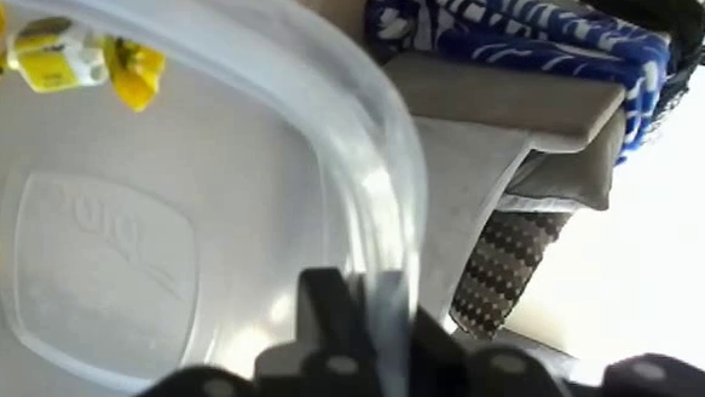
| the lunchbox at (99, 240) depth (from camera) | 0.7 ft |
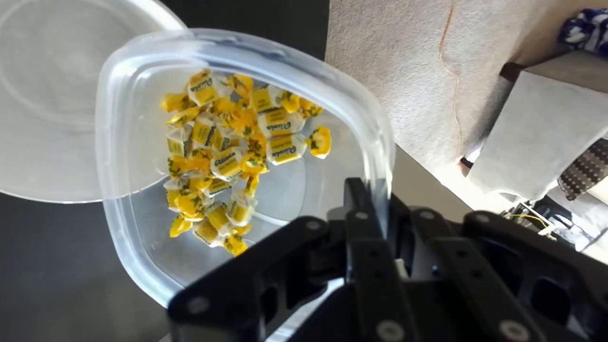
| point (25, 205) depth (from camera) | 1.1 ft |
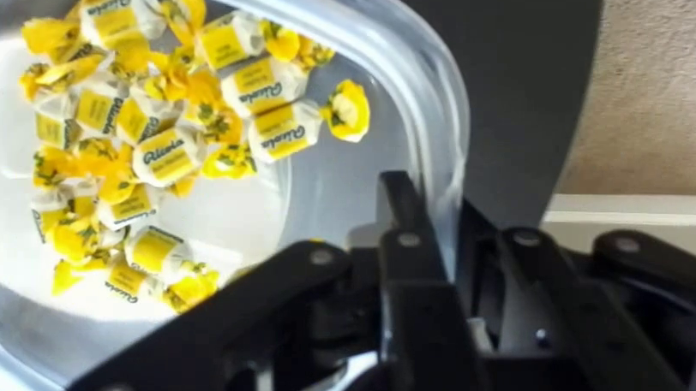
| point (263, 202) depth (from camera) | 0.7 ft |
